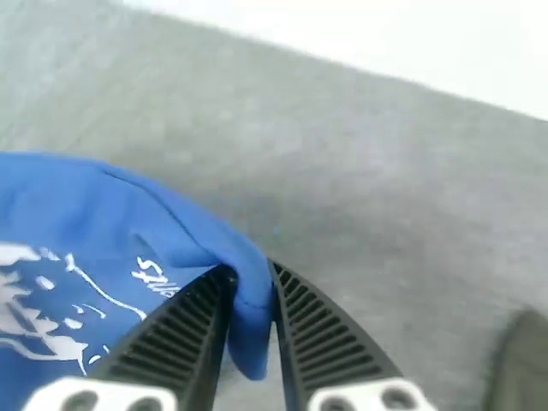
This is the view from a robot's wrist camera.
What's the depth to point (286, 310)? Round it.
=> 11 cm
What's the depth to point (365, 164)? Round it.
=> 38 cm
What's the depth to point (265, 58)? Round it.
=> 42 cm
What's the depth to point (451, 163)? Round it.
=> 39 cm
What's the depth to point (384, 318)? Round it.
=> 34 cm
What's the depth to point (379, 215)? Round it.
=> 37 cm
